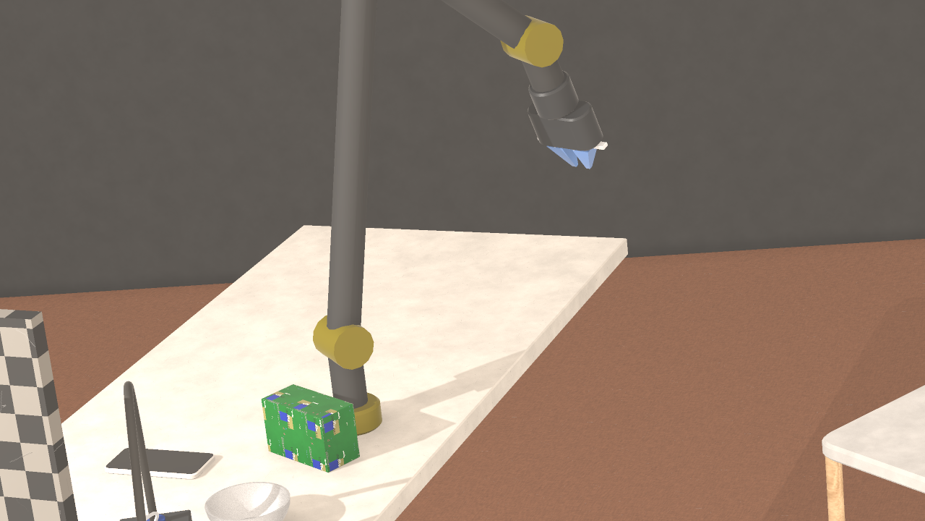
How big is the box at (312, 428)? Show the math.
Physical size: about 13.9 cm
Endpoints: (263, 412), (358, 444)
Size in the image = sqrt((358 - 263)^2 + (444 - 412)^2) = 100 px
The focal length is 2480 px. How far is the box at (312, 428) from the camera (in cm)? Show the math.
Distance from the camera = focal length * physical size / size in the image = 2480 * 13.9 / 100 = 344.7 cm
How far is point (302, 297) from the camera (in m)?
3.906
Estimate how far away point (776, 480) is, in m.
5.125
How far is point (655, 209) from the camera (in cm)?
637.1
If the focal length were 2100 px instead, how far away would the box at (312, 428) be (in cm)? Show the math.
Distance from the camera = focal length * physical size / size in the image = 2100 * 13.9 / 100 = 291.9 cm
